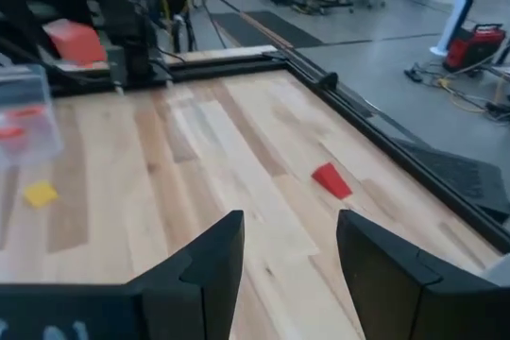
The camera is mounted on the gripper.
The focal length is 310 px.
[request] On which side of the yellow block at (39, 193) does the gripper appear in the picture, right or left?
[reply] right
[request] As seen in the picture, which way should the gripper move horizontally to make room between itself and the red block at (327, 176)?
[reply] left
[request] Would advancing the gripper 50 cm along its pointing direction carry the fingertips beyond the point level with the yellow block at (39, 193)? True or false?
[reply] true
